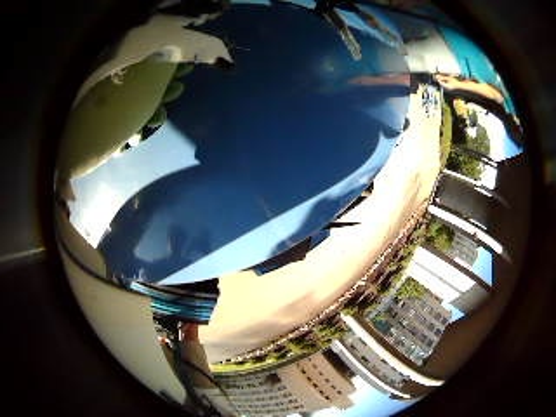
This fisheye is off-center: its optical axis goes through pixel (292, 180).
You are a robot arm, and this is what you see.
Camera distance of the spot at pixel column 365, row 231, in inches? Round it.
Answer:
86 in.
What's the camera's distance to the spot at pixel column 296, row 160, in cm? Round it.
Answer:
13 cm.
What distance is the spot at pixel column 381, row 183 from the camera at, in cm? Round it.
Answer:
190 cm.
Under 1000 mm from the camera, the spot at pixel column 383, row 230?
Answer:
No.
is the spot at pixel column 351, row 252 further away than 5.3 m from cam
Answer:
No.
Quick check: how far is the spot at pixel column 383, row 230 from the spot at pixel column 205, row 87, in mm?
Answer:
3596 mm.
